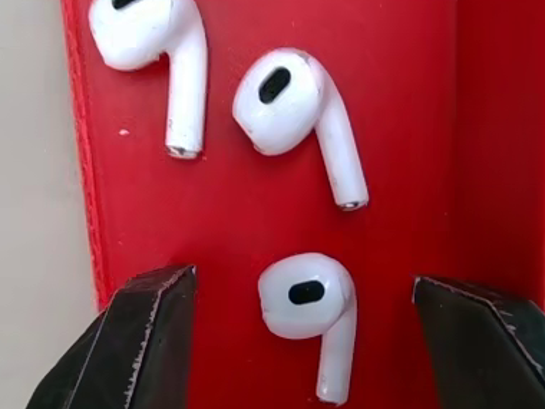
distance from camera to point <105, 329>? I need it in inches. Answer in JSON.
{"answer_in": 2.8}

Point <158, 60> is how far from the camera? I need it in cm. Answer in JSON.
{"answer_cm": 10.3}

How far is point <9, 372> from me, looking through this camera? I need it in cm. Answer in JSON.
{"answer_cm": 11.0}

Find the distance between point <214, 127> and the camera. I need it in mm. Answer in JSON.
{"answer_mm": 105}

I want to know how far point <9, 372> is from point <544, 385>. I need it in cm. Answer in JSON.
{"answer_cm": 9.7}

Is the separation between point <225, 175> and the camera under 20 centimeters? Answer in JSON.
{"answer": true}

